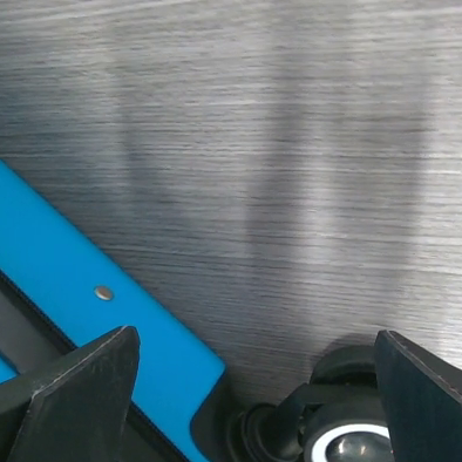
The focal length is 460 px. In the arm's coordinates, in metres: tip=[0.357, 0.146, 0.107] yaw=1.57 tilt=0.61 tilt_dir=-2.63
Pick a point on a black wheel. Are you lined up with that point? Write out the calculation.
Black wheel: at (347, 439)
Spot straight below the gripper: (315, 257)
Gap right in the picture: about 0.028 m
Gap up in the picture: about -0.070 m
Picture right, in the arm's axes = (cos(yaw), sin(yaw)) = (cos(1.57), sin(1.57)) = (0.001, 1.000)
Picture up, in the arm's axes = (-sin(yaw), cos(yaw)) = (-1.000, 0.001)
Move = gap right * picture right + gap up * picture up = 0.028 * (0.001, 1.000) + (-0.070) * (-1.000, 0.001) = (0.070, 0.028) m
New position = tip + move = (0.357, 0.146) + (0.070, 0.028) = (0.427, 0.174) m
Distance to move = sqrt(0.070^2 + 0.028^2) = 0.075 m
Lined up (within 0.02 m)? 0.075 >= 0.02, so no
